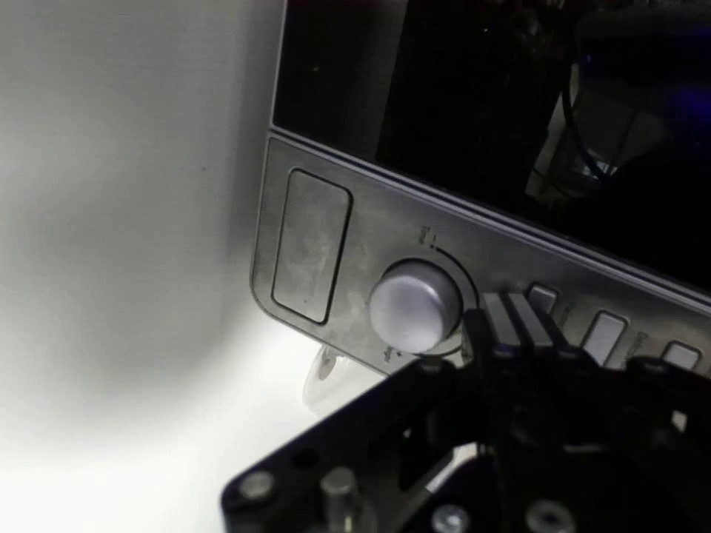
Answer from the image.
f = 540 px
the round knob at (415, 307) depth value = 7 inches
